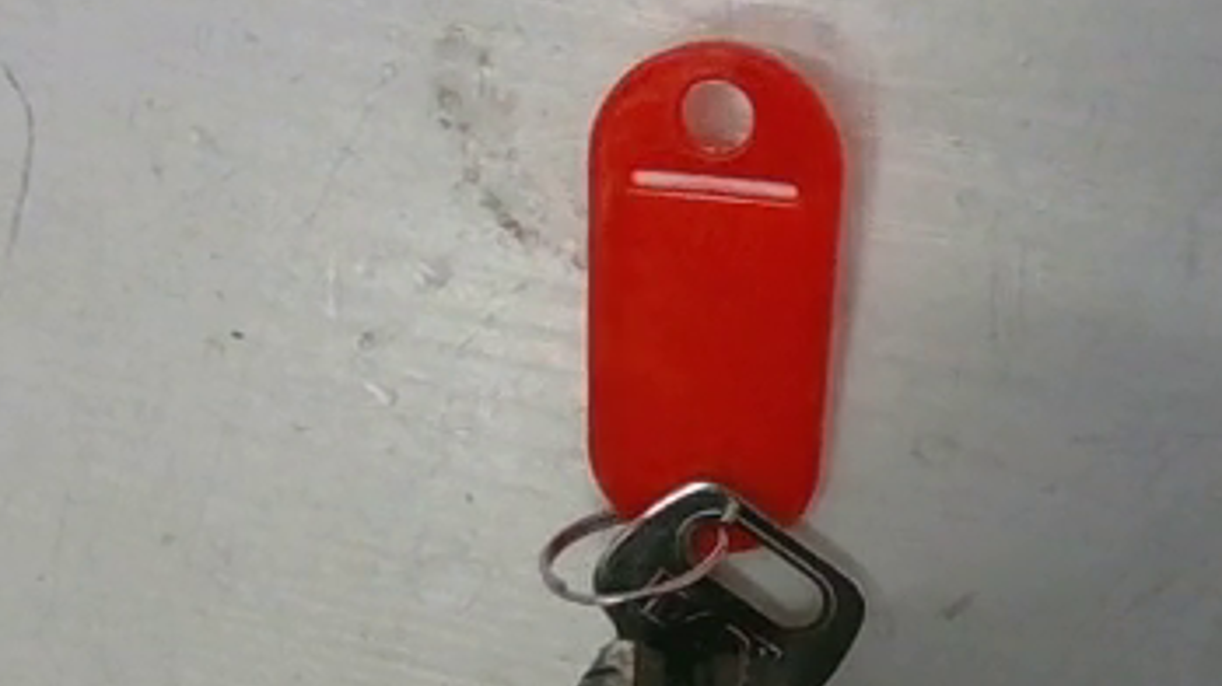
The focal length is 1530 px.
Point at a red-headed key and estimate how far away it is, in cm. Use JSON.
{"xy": [712, 176], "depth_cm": 13.2}
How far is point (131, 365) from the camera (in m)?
0.160
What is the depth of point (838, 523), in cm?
14.6
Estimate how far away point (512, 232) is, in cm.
14.4
